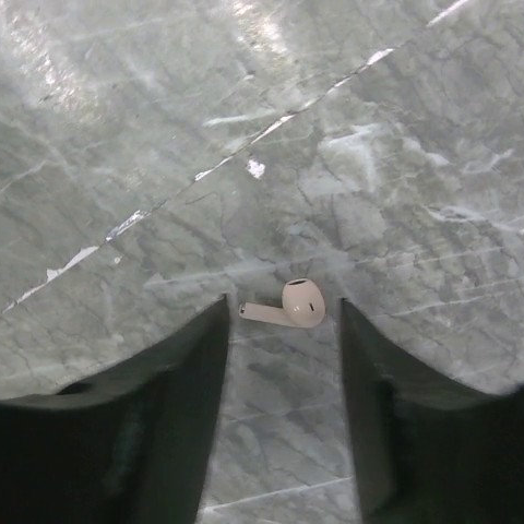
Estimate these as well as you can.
(1) how much further does the gripper need to advance to be level with the pale earbud
Solution: Still 7 millimetres.
(2) How far should the hand move laterally to line up with the pale earbud?
Solution: From here, 7 millimetres to the right.
